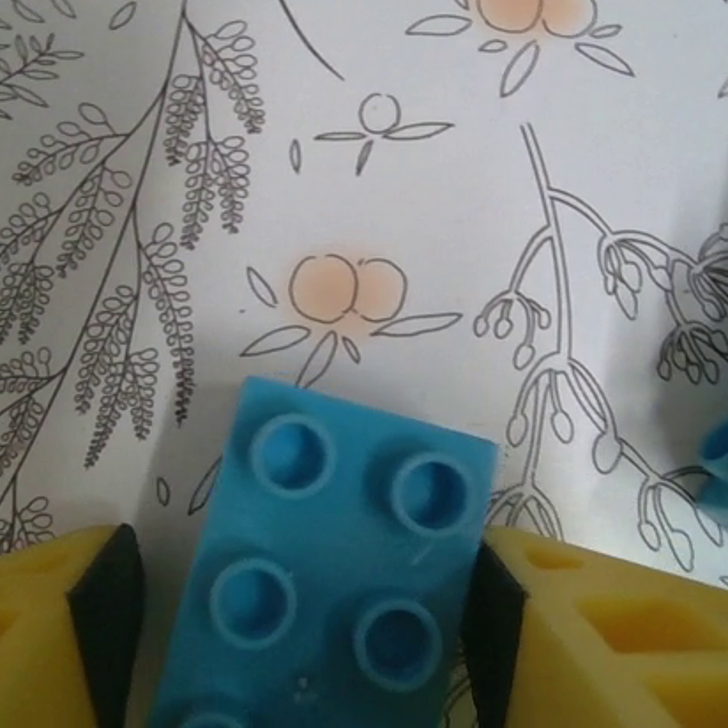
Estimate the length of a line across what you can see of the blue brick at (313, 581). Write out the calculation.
True span ~ 3.0 cm
Endpoints: (197, 550), (460, 621)
Span in the image = sqrt((460 - 197)**2 + (621 - 550)**2) = 272 px
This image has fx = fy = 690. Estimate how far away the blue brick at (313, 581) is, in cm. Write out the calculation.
Distance = focal length * true span / span in the image = 690 * 3.0 / 272 = 7.6 cm
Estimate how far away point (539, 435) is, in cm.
10.0
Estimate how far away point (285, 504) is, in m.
0.078
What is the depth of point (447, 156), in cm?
10.7
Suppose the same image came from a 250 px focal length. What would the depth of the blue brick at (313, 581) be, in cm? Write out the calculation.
Distance = focal length * true span / span in the image = 250 * 3.0 / 272 = 2.8 cm
